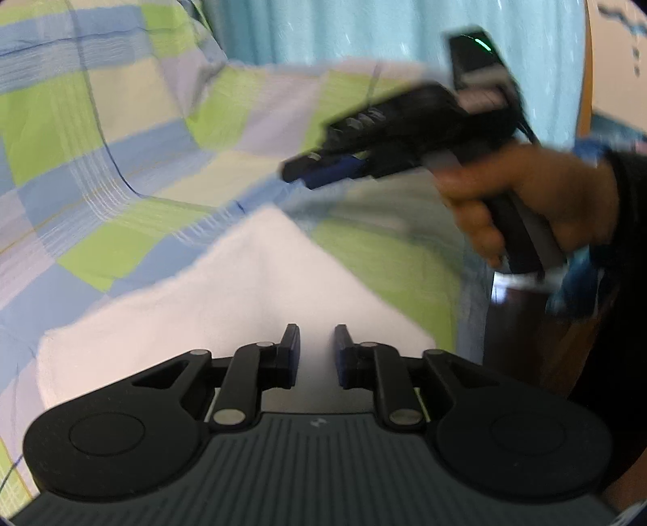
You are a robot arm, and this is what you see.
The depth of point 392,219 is 307 mm.
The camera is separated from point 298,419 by 61 mm.
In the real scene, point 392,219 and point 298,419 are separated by 271 mm, point to point.
